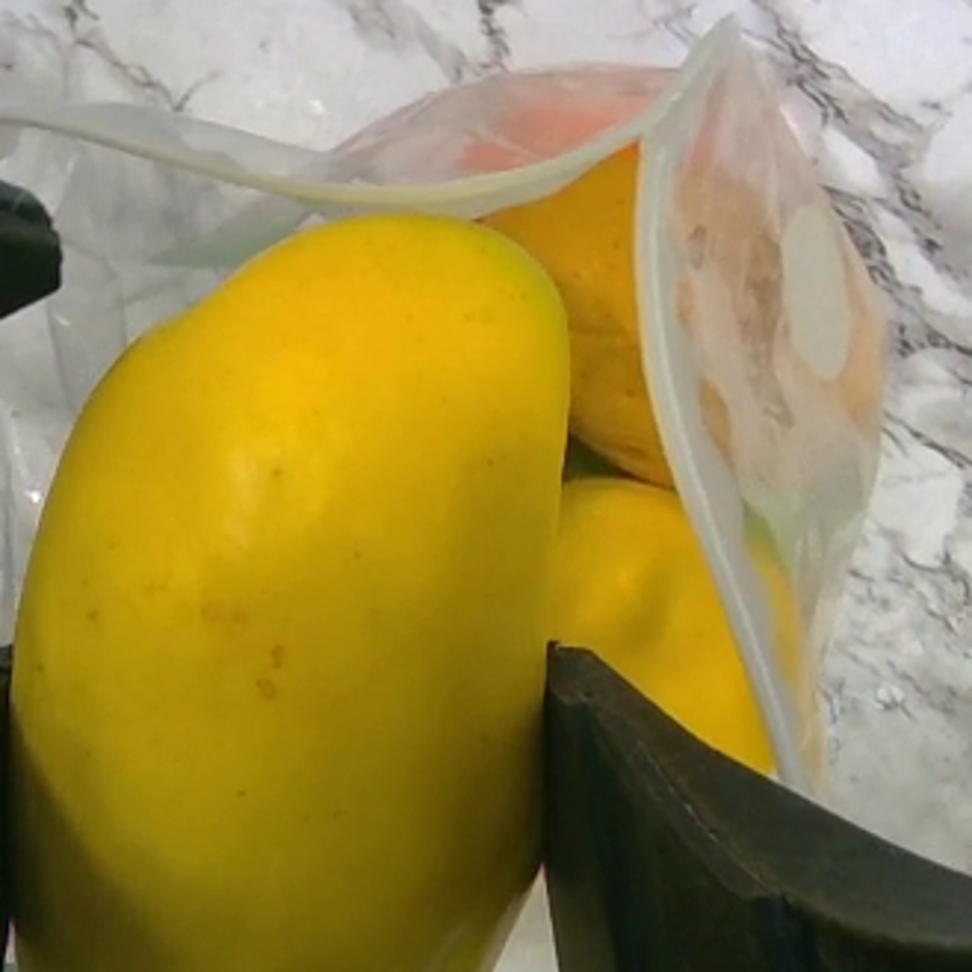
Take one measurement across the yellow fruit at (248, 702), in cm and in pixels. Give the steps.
Physical size ≈ 5.4 cm
Edges: (13, 687), (534, 722)
Size in the image = √((534 − 13)² + (722 − 687)²) = 522 px
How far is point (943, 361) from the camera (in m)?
0.32
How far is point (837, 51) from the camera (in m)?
0.33
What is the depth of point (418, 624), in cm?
10.9
